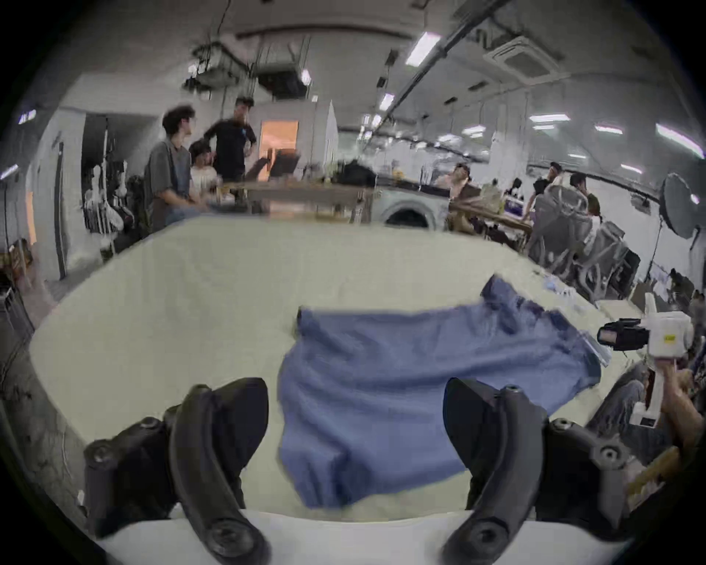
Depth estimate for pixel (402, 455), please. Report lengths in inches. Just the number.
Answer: 6.4
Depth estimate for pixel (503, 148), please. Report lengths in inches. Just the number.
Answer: 173.7
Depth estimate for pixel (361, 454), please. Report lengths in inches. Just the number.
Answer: 6.3
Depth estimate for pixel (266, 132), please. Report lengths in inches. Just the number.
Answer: 183.9
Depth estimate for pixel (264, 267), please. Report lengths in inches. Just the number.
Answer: 19.0
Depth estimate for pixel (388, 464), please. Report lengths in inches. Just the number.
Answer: 6.0
